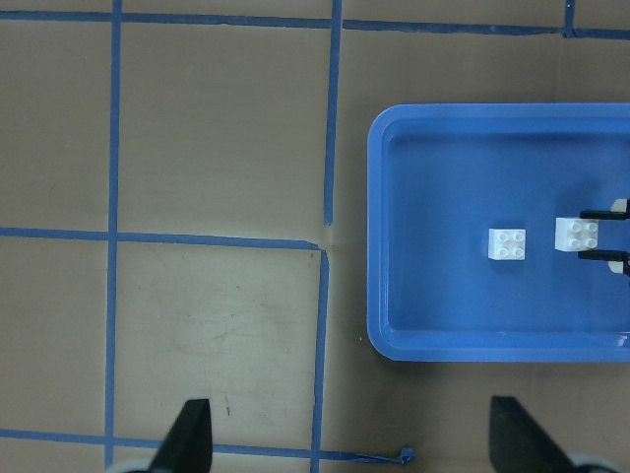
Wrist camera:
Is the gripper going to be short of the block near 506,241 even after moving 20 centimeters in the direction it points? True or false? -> true
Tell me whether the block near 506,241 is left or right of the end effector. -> Right for the block near 506,241.
